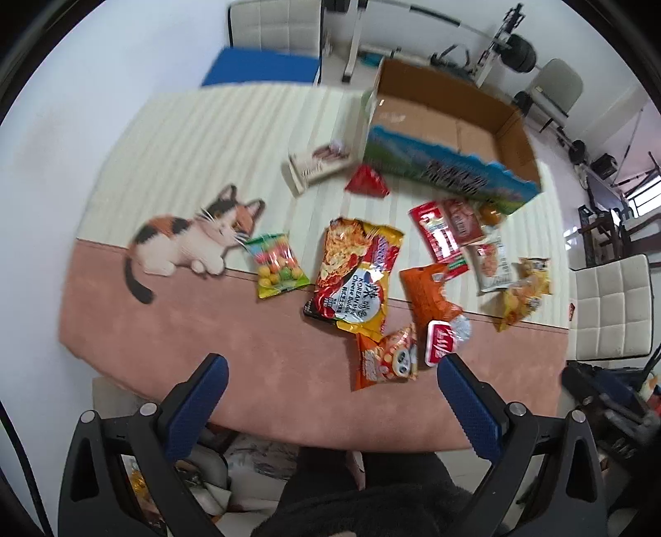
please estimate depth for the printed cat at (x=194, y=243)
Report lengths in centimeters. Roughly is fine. 39
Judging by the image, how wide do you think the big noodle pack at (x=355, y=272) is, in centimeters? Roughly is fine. 11
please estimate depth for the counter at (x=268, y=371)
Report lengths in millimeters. 361
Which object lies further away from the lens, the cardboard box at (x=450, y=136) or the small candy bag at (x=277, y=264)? cardboard box
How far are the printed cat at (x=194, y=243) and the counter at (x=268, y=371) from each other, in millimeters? 249
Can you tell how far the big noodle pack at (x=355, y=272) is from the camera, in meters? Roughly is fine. 0.37
